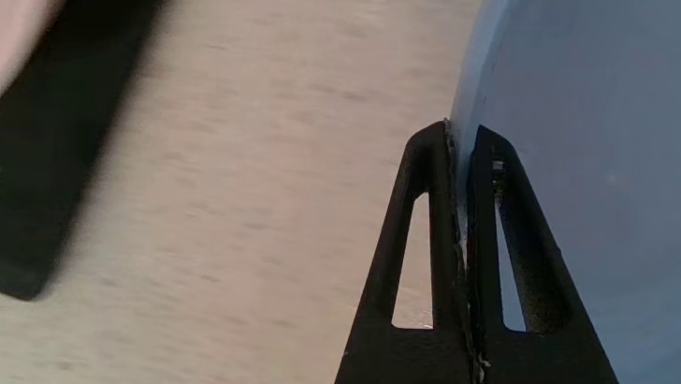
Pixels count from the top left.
farther item, the point at x=229, y=159 vs the point at x=596, y=187 ... The point at x=229, y=159
distance from camera to the point at x=208, y=94 ... 8 inches
the point at x=96, y=121–the point at x=108, y=184 distance ... 1 inch
the point at x=96, y=121 depth from viewpoint ... 8 inches
the point at x=635, y=321 depth from viewpoint ... 7 inches
camera range to the point at x=108, y=184 ... 8 inches
the point at x=142, y=340 depth estimate ... 9 inches
d(the point at x=635, y=321, the point at x=229, y=159) ... 6 inches
